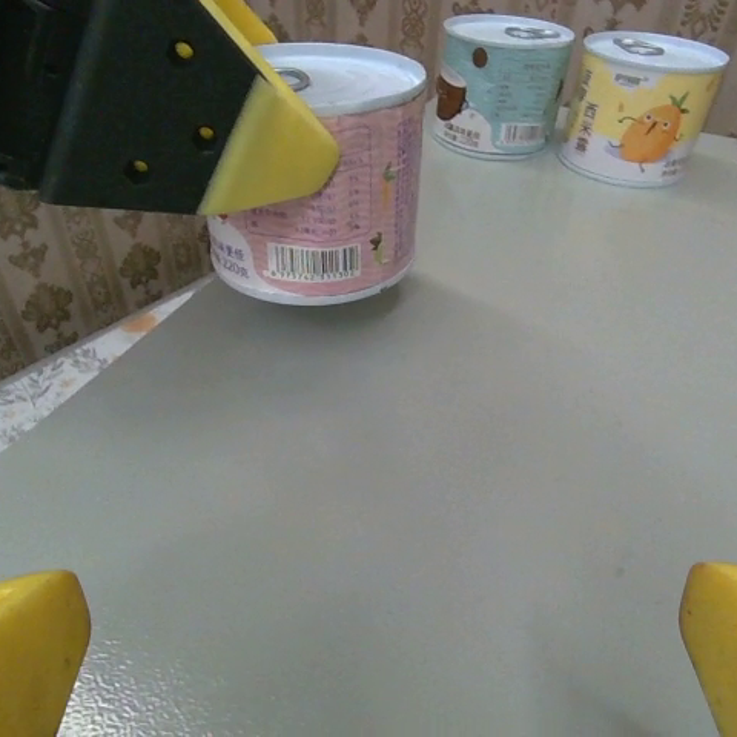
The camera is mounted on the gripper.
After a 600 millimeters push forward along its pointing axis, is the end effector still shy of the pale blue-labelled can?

No

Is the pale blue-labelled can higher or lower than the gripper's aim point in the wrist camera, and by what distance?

Seen from the wrist camera, the pale blue-labelled can sits off the gripper axis vertically, at 85 millimeters up.

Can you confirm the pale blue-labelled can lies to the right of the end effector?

Yes

